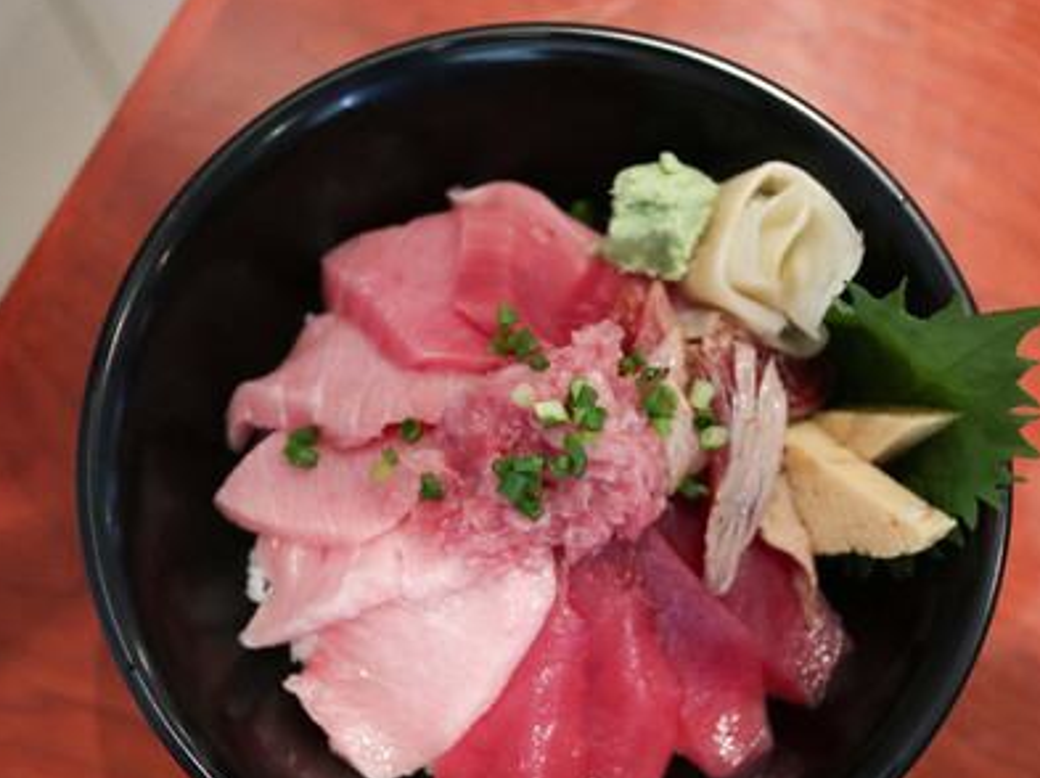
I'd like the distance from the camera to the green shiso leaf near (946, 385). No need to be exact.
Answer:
0.26 m.
